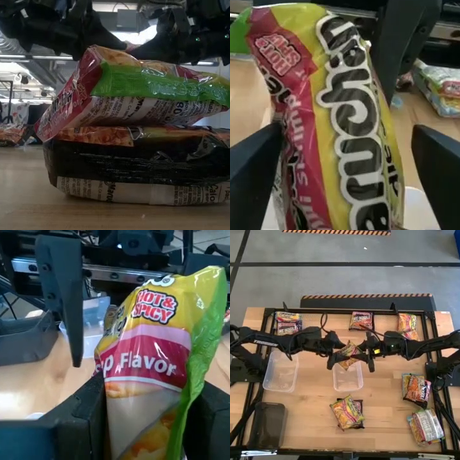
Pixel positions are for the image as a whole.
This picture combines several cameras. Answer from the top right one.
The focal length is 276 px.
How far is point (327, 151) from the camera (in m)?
0.080
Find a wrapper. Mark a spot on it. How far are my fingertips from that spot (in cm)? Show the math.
Where the fingertips would meet: at (344, 135), depth: about 11.0 cm
Wrapper: at (325, 109), depth: about 8.6 cm
Forward = object depth - fingertip depth = 8.6 - 11.0 = -2.4 cm
Right of the fingertips: about -0.8 cm
Down from the fingertips: about -1.2 cm
Total distance = sqrt(forward^2 + right^2 + down^2) = sqrt((-2.4)^2 + (-0.8)^2 + (-1.2)^2) = 2.8 cm
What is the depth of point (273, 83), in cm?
9.9
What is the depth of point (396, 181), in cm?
8.4
